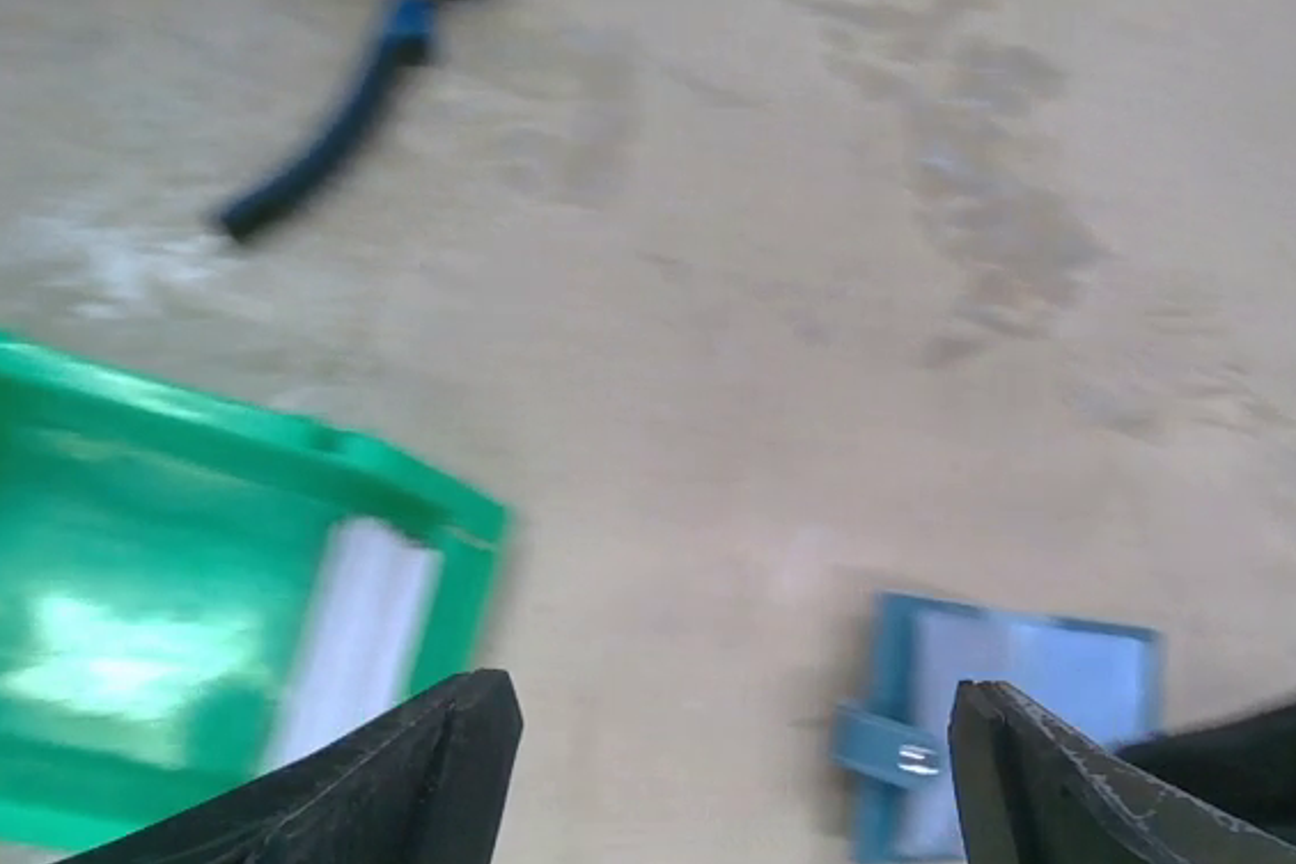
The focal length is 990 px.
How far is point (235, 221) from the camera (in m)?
0.33
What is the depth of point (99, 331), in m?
0.32
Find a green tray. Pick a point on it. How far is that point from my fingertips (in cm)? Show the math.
Where the fingertips would meet: pixel (730, 695), depth ≈ 14.8 cm
Green tray: pixel (108, 553), depth ≈ 31.4 cm
Forward = object depth − fingertip depth = 31.4 − 14.8 = 16.6 cm
Right of the fingertips ≈ -21.0 cm
Down from the fingertips ≈ -1.8 cm
Distance = √(forward² + right² + down²) = √(16.6² + (-21.0)² + (-1.8)²) = 26.8 cm
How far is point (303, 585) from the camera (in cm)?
33.4
